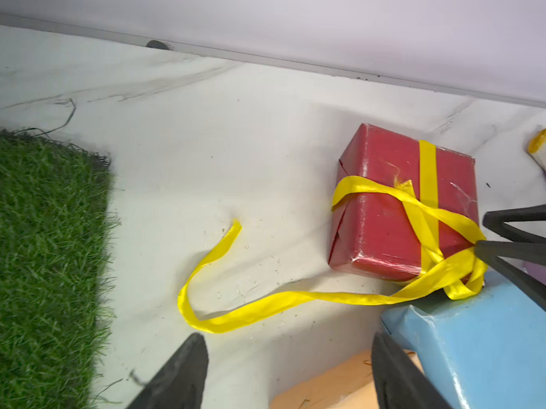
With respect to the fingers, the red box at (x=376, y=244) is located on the right.
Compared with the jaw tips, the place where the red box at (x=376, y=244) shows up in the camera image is higher.
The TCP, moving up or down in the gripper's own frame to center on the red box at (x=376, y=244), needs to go 0.054 m down.
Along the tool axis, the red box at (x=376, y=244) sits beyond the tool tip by 0.132 m.
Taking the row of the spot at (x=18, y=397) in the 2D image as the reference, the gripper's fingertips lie above it.
